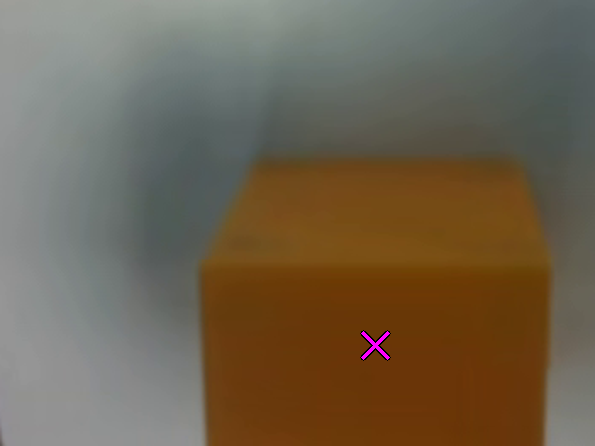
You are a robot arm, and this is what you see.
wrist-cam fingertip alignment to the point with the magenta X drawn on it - left: 0 mm; up: 8 mm
